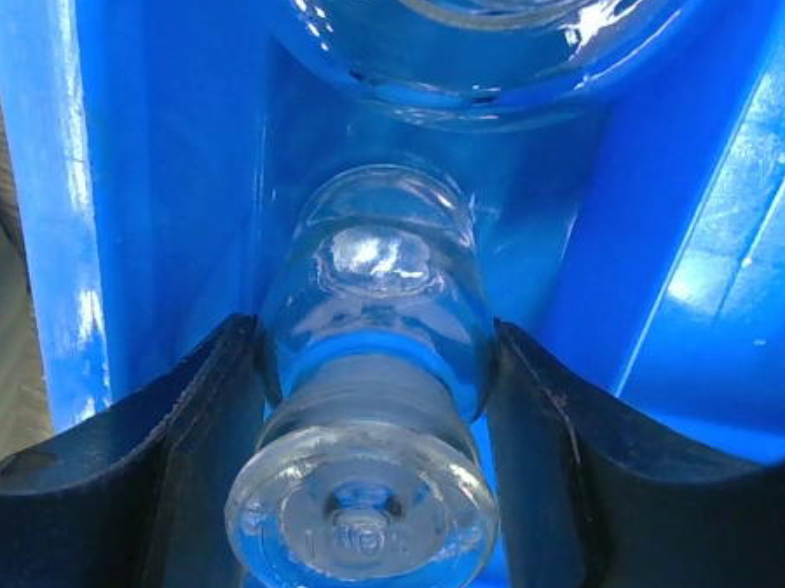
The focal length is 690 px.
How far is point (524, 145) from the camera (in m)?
0.16
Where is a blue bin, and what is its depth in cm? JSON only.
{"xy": [750, 287], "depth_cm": 17.7}
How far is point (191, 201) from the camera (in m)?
0.12
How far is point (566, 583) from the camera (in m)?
0.08
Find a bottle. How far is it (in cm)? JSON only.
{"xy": [363, 510], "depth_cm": 9.4}
